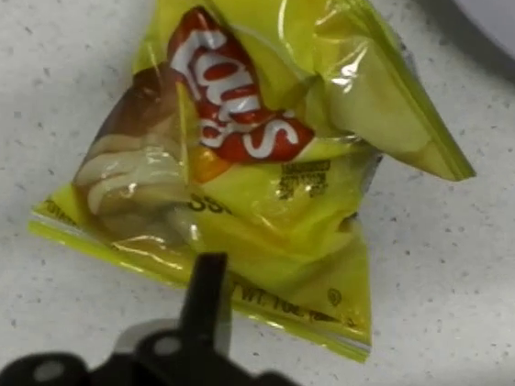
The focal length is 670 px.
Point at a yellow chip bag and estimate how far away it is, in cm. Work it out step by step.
Position in the image: (272, 99)
Endpoints: (139, 51), (461, 178)
Apparent size = sqrt((461 - 139)**2 + (178 - 51)**2) = 346 px
Physical size ~ 11.4 cm
Depth = focal length * physical size / apparent size = 670 * 11.4 / 346 = 22.1 cm
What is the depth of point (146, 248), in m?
0.227
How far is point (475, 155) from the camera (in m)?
0.270
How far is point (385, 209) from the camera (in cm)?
28.2
